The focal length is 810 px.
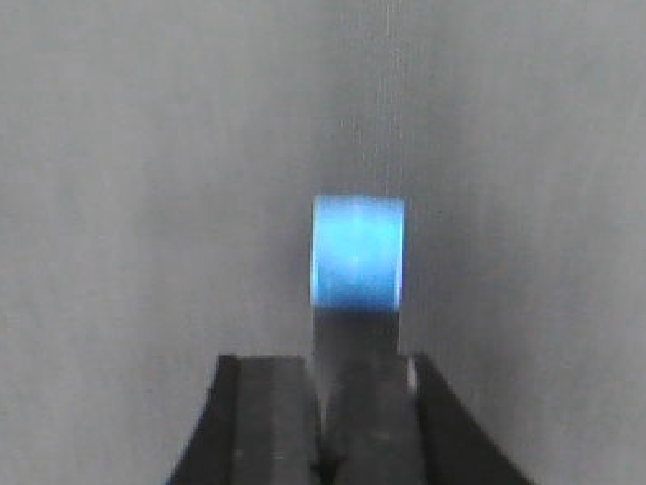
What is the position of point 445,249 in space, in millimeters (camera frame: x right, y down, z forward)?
(48, 3, 319)

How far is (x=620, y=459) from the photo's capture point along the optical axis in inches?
12.06

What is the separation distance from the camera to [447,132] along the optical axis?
32.6 centimetres

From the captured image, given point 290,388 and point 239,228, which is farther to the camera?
point 239,228

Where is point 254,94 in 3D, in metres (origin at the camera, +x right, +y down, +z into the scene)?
(-0.028, -0.060, 0.331)

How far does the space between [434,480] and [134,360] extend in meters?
0.234

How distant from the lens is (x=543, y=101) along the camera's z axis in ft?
1.075

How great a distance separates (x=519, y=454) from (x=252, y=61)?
0.606ft

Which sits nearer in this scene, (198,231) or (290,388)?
(290,388)

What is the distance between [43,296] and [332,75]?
0.144 meters

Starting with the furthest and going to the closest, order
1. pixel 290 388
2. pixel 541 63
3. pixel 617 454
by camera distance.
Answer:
pixel 541 63
pixel 617 454
pixel 290 388

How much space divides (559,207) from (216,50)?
0.500 ft

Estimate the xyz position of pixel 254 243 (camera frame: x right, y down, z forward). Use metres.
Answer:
(-0.027, 0.000, 0.320)

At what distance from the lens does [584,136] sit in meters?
0.325

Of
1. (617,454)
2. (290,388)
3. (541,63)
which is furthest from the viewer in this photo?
(541,63)

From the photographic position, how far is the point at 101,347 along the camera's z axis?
12.39 inches

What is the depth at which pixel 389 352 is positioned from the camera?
0.286 meters

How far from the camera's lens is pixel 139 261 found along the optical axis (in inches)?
12.61

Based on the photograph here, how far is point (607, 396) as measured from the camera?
31.0 cm

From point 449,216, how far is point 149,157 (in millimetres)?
122

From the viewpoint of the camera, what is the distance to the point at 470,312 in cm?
31.5

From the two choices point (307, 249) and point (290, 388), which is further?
point (307, 249)
